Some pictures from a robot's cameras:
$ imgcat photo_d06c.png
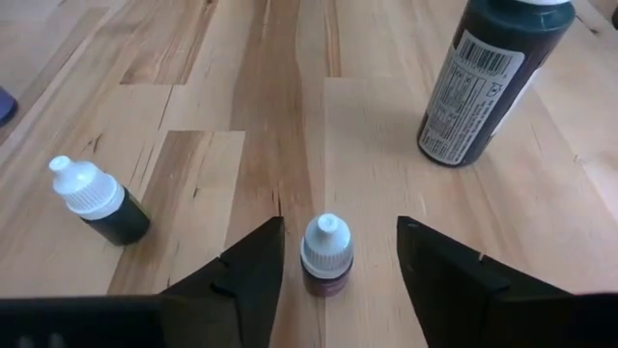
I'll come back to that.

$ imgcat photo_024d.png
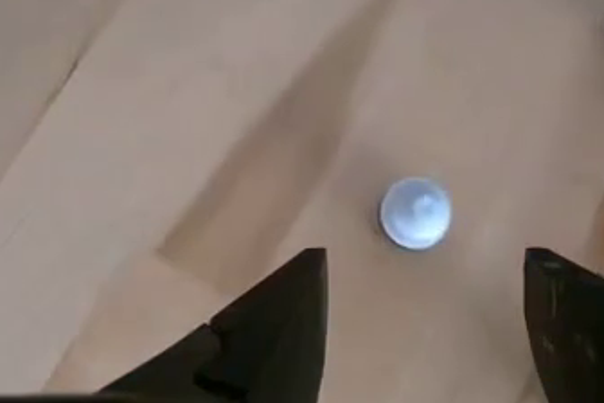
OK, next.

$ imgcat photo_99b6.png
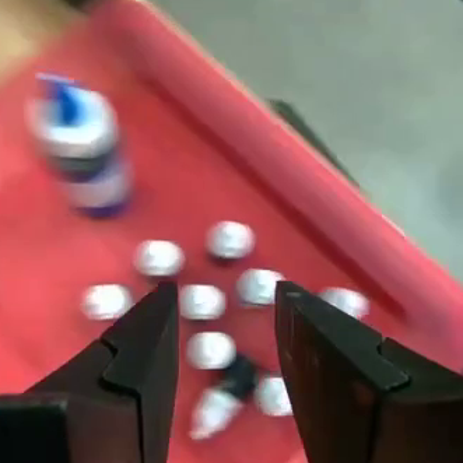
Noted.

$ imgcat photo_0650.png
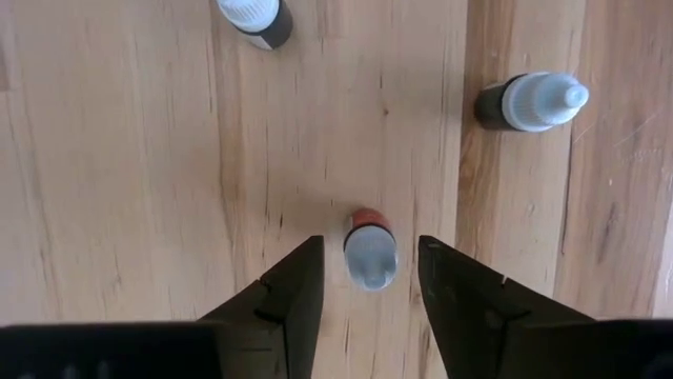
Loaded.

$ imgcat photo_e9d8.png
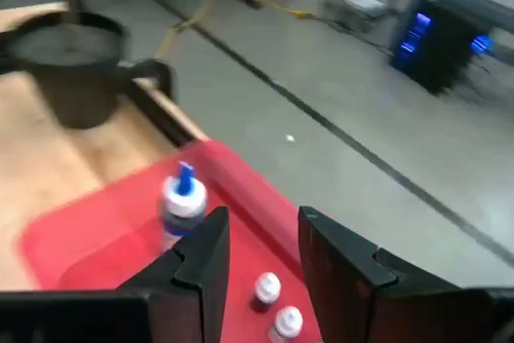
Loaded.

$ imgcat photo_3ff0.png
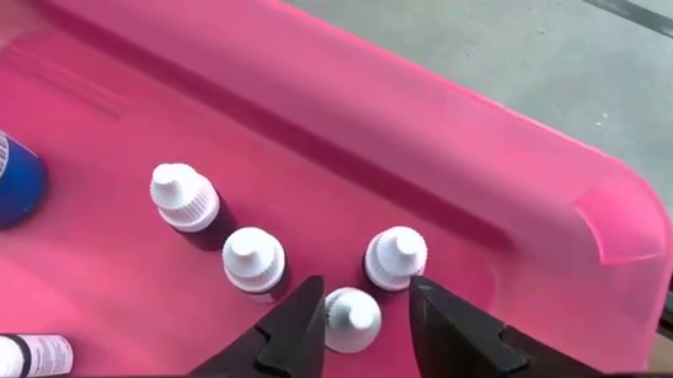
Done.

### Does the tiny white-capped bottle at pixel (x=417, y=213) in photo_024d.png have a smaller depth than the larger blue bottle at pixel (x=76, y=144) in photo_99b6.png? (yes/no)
yes

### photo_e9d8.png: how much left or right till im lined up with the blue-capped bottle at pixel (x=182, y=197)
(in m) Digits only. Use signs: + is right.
-0.048

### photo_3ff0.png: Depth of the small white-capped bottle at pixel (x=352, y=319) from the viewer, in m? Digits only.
0.103

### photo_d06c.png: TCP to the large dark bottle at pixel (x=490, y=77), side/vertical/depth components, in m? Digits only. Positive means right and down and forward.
(0.056, -0.049, 0.027)

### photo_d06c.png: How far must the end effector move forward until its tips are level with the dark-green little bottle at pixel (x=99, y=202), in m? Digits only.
0.007

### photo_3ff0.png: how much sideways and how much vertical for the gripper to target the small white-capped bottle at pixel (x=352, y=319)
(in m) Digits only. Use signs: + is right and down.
(-0.005, 0.004)

